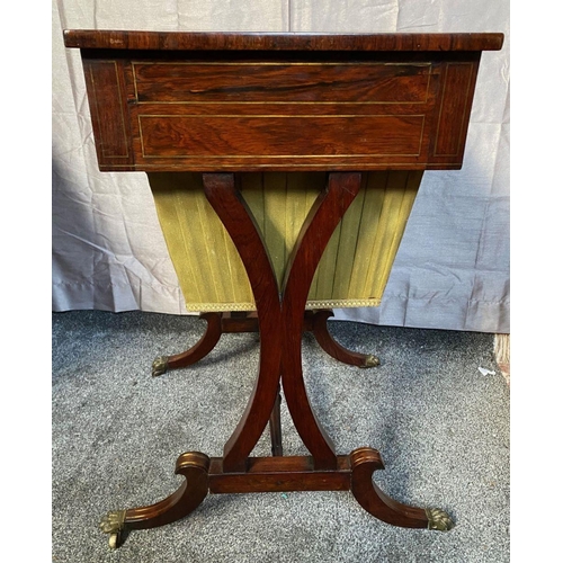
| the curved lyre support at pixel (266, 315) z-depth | 107.3 centimeters |
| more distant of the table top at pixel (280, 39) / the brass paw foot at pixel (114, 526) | the brass paw foot |
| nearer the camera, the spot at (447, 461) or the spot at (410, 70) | the spot at (410, 70) |
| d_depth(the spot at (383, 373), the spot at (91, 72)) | 67.0 centimeters |
